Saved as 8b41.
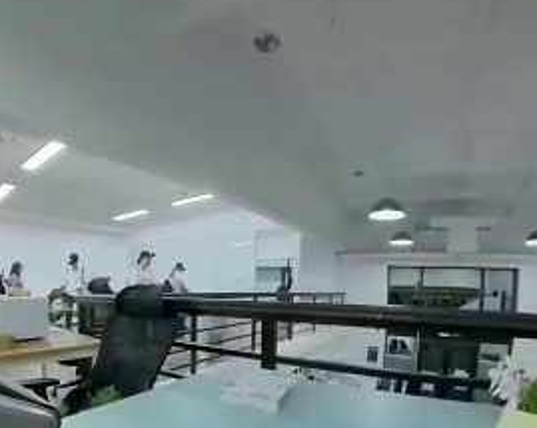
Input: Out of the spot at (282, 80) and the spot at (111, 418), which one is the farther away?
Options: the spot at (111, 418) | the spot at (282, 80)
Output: the spot at (282, 80)
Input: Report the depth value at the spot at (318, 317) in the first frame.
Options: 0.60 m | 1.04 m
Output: 1.04 m
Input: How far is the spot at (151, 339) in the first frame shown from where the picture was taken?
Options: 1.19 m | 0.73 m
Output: 1.19 m
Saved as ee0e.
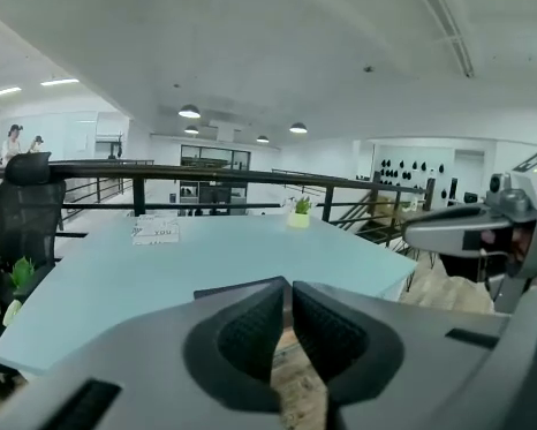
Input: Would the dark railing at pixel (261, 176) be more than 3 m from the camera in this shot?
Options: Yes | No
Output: No
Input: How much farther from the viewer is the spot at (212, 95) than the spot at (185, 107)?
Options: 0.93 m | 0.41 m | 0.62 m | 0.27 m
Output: 0.93 m
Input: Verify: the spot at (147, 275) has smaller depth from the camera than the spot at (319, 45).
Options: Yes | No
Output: Yes
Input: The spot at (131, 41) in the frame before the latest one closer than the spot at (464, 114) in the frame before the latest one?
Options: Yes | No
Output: Yes
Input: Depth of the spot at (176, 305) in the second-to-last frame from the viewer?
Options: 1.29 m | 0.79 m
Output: 1.29 m
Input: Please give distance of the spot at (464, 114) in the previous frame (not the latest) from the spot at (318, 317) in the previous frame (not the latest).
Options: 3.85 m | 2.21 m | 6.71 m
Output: 3.85 m
